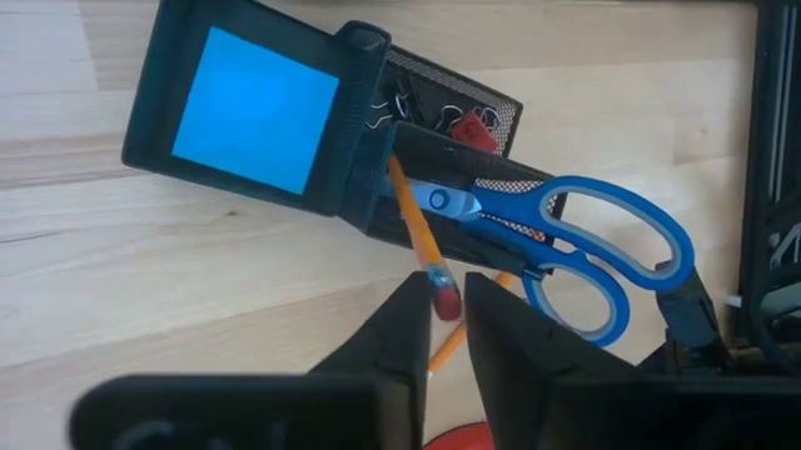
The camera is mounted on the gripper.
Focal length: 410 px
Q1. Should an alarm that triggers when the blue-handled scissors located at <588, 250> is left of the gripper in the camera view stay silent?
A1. yes

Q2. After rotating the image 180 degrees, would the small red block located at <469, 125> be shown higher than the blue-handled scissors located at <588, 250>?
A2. no

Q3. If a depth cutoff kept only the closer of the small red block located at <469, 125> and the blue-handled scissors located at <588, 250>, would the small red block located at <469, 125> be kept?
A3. no

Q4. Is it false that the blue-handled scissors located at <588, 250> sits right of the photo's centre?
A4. no

